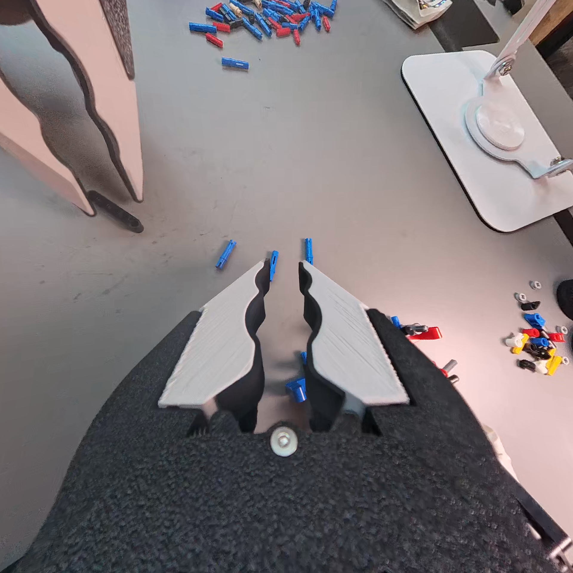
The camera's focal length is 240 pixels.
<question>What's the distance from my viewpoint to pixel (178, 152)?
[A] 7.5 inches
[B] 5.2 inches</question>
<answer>A</answer>
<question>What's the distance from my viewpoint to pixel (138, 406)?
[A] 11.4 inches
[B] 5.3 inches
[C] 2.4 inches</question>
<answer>C</answer>
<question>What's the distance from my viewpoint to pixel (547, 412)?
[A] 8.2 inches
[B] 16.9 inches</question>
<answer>A</answer>
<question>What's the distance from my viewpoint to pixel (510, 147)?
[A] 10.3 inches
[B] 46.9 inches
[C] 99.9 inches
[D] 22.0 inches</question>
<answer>A</answer>
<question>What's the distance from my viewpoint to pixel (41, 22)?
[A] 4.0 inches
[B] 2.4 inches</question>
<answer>A</answer>
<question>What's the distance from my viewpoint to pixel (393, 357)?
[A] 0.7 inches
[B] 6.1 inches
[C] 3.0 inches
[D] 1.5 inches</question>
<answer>C</answer>
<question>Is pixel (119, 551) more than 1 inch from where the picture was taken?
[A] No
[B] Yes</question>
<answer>B</answer>
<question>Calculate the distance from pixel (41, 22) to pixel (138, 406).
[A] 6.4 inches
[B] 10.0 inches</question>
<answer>A</answer>
